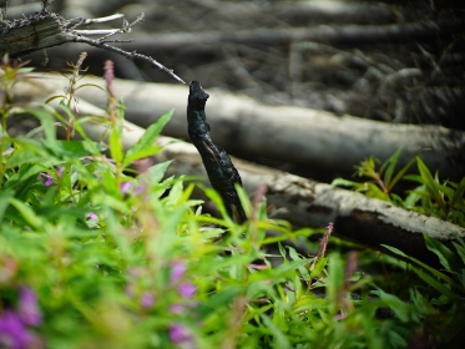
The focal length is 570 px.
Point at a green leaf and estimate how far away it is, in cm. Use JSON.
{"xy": [147, 140], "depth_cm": 88.5}
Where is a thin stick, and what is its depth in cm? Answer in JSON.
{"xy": [124, 54], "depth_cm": 106.9}
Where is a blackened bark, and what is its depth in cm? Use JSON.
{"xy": [213, 153], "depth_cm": 106.8}
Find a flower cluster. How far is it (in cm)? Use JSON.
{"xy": [181, 308], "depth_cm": 72.0}
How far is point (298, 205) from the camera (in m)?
1.43
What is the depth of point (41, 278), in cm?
69.5
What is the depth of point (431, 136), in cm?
157.3
